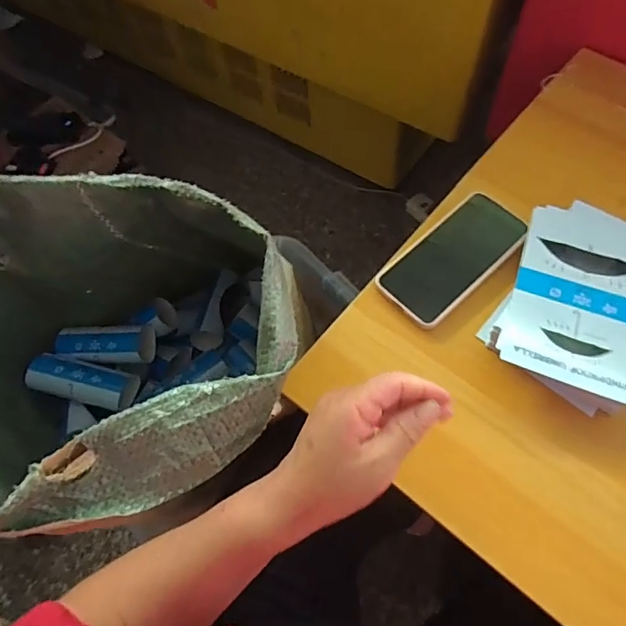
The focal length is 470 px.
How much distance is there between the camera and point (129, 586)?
0.286m

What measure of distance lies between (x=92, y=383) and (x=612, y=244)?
59.8 centimetres

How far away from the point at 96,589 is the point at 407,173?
3.535ft

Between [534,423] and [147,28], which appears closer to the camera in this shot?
[534,423]

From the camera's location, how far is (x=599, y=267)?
440 mm

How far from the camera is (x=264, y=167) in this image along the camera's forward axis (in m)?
1.351

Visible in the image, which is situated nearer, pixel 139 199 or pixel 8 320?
pixel 139 199

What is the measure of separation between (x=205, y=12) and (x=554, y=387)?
3.439 ft

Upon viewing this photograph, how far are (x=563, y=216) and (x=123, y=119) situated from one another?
1.448m

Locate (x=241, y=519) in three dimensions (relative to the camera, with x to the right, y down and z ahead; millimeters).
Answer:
(-41, 120, 274)

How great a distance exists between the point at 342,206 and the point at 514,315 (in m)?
0.907

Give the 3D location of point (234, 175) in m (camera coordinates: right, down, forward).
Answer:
(-0.221, -0.388, 1.352)

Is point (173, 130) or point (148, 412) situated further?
point (173, 130)

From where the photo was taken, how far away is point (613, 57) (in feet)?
1.958

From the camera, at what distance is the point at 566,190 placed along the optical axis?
519 mm

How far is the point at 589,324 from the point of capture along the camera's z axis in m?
0.412

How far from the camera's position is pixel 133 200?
405 mm

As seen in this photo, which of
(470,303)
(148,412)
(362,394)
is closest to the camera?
(362,394)

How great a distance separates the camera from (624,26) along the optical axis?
57.2 centimetres

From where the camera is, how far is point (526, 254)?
1.468 ft

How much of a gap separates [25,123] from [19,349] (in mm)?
839

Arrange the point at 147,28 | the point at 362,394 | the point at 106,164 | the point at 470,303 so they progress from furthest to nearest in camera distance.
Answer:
1. the point at 147,28
2. the point at 106,164
3. the point at 470,303
4. the point at 362,394

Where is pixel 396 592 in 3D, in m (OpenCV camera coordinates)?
(0.151, 0.502, 0.831)
